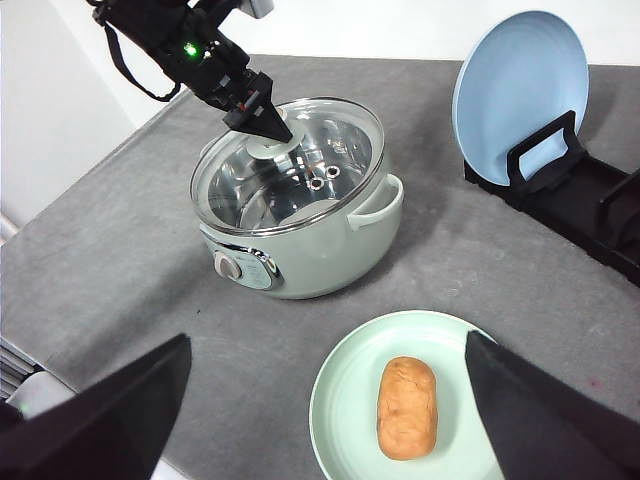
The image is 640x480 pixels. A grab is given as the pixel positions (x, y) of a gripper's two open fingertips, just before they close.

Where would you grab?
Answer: [[369, 409], [450, 410]]

